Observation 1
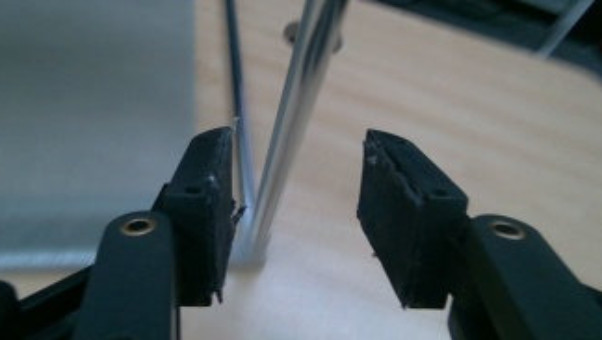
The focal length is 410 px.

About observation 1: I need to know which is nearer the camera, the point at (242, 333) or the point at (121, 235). the point at (121, 235)
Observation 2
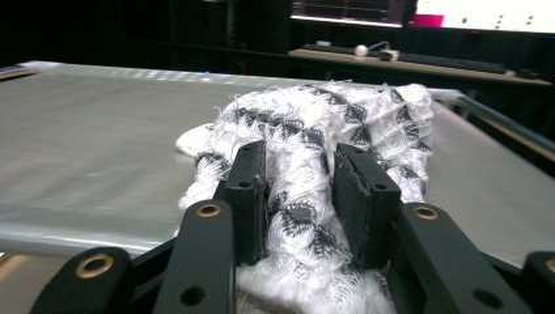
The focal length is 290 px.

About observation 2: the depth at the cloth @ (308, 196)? about 3.7 in
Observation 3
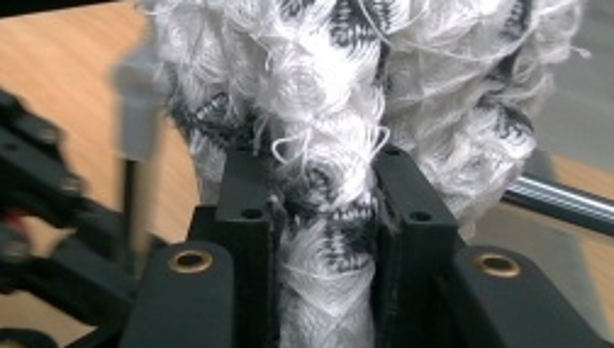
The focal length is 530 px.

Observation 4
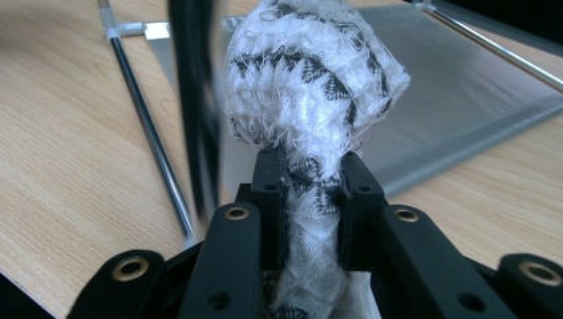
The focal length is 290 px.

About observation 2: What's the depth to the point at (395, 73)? about 44.3 in
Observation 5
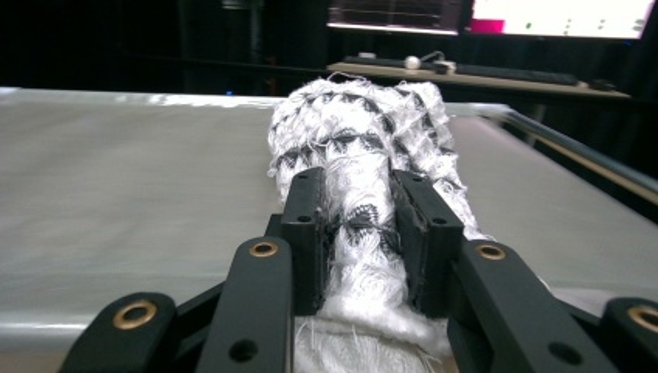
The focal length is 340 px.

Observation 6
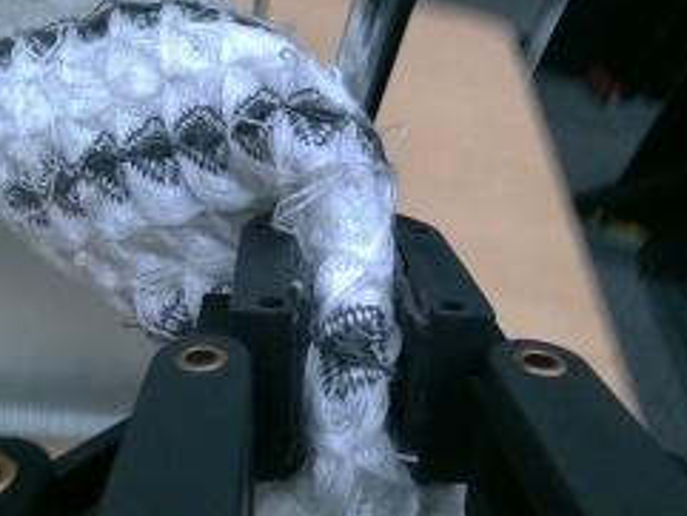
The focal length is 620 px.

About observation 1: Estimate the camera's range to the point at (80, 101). about 9.4 in
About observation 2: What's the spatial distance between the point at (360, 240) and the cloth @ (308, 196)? about 0.8 in
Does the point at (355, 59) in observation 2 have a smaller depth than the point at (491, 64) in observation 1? no
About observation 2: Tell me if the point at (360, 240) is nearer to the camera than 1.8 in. no
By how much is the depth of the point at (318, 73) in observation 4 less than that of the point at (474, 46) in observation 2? 50.1 in
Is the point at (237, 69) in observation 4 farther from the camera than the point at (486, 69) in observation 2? no
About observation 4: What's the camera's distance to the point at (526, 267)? about 2.2 in
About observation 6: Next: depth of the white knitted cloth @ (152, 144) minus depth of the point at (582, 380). about 1.1 in
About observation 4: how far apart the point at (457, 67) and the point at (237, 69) about 14.1 in
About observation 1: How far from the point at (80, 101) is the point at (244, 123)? about 4.1 in
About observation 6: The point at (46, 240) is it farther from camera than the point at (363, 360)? yes
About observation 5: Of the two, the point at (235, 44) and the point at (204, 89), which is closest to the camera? the point at (204, 89)
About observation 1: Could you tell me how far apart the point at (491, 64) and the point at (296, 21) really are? about 6.8 in
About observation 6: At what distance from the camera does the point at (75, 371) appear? about 7.9 in
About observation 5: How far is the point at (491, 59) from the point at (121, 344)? about 68.3 in
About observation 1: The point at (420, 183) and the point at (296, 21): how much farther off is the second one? about 10.3 in
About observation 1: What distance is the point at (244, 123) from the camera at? about 10.0 in
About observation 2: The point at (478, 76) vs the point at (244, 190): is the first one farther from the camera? yes
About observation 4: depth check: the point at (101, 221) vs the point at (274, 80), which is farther the point at (101, 221)
